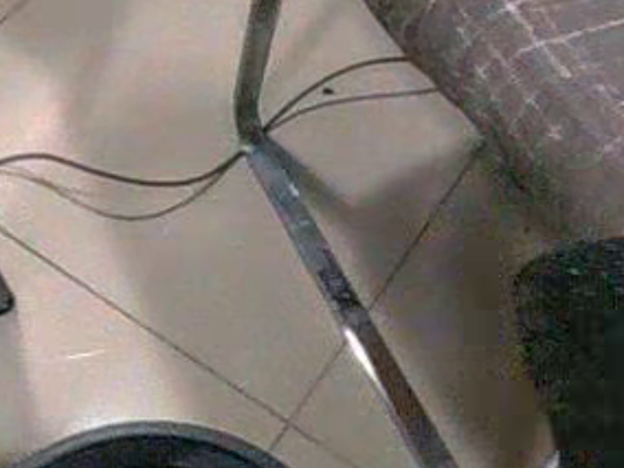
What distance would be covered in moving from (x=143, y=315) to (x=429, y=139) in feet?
1.10

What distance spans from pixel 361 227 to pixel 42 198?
1.028 feet

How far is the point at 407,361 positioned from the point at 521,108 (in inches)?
16.03

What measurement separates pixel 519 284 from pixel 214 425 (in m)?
0.69

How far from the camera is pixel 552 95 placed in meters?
0.43

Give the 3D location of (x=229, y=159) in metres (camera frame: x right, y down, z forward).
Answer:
(-0.083, -0.075, 0.893)

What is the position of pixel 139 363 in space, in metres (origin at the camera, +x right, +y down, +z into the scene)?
(-0.153, 0.115, 0.789)

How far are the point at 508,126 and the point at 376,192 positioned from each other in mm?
439

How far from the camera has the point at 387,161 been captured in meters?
0.90

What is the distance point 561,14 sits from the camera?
0.45 metres

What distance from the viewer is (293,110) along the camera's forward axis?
925mm

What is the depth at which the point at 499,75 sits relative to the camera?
0.45m

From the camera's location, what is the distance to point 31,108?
914 millimetres

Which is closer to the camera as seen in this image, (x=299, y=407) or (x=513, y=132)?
(x=513, y=132)

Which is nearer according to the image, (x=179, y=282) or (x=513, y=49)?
(x=513, y=49)

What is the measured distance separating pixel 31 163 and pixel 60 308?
16.8cm

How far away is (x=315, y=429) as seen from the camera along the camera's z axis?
773 mm

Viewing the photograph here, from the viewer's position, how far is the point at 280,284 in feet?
2.74

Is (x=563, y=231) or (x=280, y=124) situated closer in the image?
(x=563, y=231)

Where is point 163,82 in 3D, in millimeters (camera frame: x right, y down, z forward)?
(-157, -161, 937)

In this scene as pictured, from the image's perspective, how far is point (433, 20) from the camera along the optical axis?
1.570 ft
